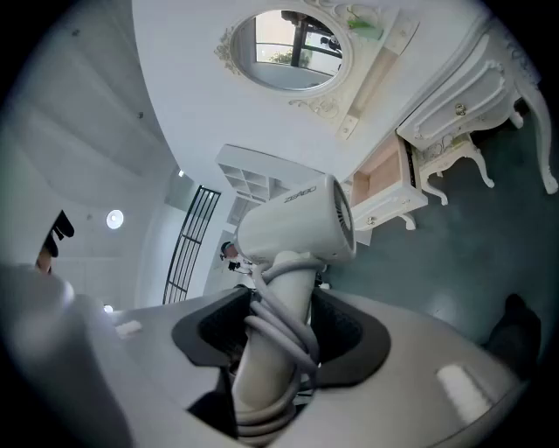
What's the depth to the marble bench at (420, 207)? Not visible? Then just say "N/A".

N/A

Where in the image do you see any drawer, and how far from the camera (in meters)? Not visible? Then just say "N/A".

(384, 174), 0.447 meters

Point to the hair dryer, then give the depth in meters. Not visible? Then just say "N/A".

(293, 232), 0.102 meters

